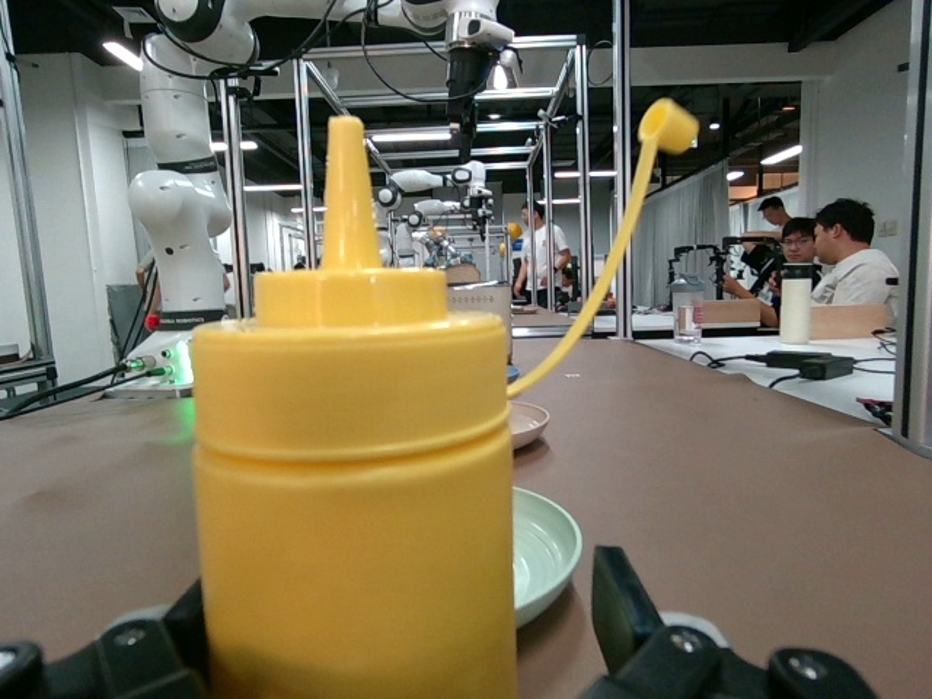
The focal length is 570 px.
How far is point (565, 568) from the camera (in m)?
0.286
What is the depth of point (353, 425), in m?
0.091
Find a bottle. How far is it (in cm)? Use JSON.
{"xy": [356, 481], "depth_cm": 9.1}
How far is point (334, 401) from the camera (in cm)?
9.0
